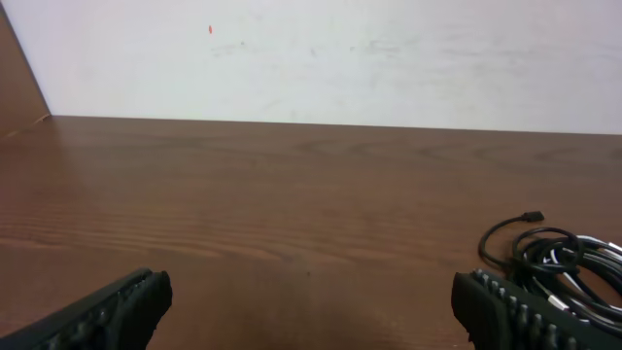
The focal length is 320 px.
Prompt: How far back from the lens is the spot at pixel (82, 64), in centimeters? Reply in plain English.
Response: The range from the camera to the spot at pixel (82, 64) is 58.9 centimeters.

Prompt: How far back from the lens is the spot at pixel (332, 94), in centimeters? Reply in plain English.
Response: The range from the camera to the spot at pixel (332, 94) is 58.8 centimeters.

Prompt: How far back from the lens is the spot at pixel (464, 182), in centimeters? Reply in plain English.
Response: The range from the camera to the spot at pixel (464, 182) is 45.2 centimeters.

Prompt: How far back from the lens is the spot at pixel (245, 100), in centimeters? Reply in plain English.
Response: The range from the camera to the spot at pixel (245, 100) is 60.5 centimeters.

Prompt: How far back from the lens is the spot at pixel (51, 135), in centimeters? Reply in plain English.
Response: The range from the camera to the spot at pixel (51, 135) is 57.3 centimeters.

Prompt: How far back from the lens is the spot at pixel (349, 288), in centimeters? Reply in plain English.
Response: The range from the camera to the spot at pixel (349, 288) is 29.4 centimeters.

